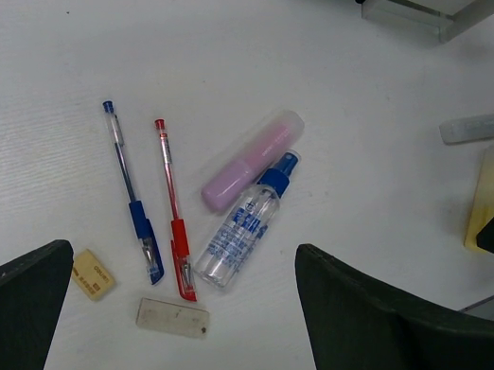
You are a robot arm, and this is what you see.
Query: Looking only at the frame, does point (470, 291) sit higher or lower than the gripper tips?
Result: lower
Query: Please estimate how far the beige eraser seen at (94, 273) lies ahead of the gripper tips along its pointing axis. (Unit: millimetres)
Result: 49 mm
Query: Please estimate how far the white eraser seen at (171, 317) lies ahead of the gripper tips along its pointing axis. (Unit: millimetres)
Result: 30 mm
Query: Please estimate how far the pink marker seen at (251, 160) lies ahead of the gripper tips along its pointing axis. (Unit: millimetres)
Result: 142 mm
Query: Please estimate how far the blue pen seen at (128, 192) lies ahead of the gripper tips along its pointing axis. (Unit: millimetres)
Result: 111 mm
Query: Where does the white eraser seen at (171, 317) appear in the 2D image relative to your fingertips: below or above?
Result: below
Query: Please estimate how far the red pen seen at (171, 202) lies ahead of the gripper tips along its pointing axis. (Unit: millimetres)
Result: 109 mm
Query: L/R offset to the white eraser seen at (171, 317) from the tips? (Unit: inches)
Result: 0.5 in left
